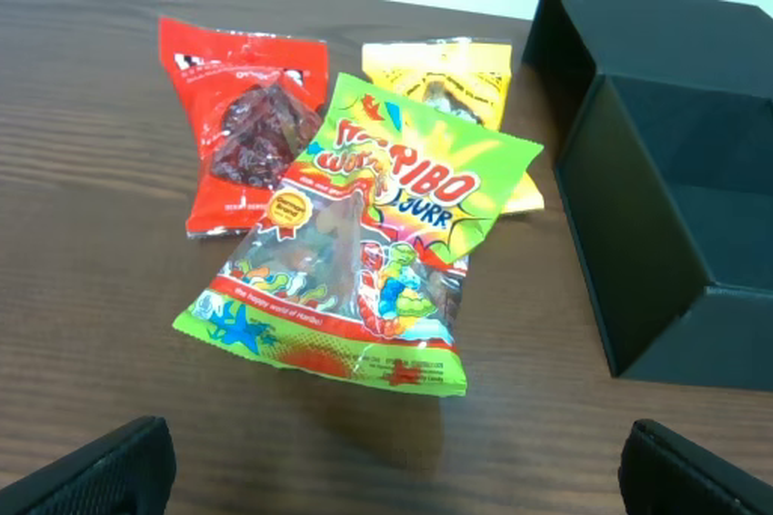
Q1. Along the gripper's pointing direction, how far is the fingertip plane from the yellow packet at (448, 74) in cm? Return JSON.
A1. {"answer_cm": 31.3}

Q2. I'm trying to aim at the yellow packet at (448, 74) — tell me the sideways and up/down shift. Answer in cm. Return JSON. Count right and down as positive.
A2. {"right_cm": 4.0, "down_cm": -4.5}

